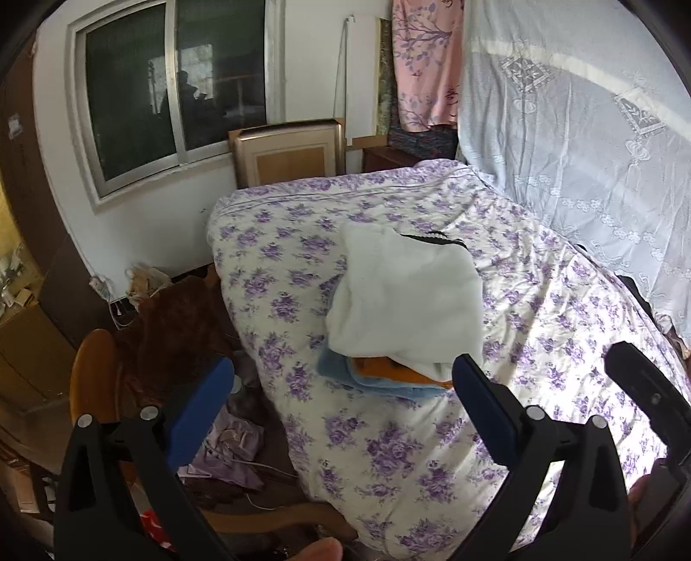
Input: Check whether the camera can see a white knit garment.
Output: yes
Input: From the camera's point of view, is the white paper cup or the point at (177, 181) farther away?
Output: no white paper cup in this image
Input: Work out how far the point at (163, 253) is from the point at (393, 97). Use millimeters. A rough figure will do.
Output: 1617
